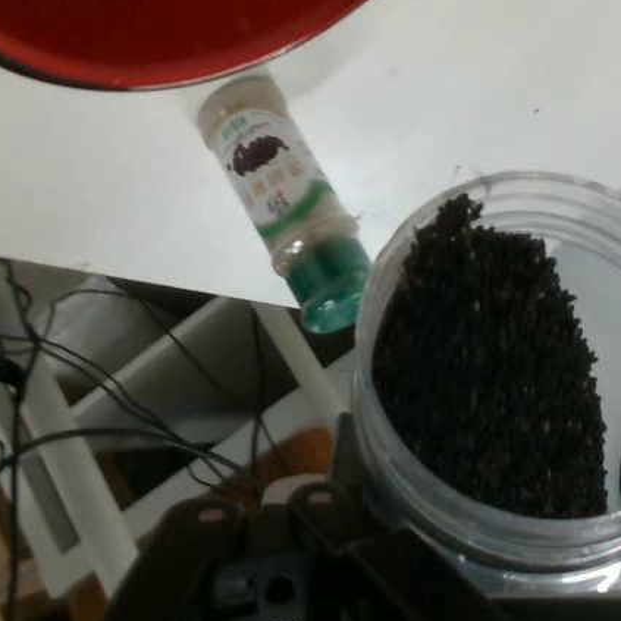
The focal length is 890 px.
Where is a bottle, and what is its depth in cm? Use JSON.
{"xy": [306, 228], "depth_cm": 34.1}
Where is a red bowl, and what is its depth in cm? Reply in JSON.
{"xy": [100, 41], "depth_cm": 22.7}
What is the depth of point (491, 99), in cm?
49.2
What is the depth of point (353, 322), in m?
0.36
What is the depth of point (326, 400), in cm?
120.6
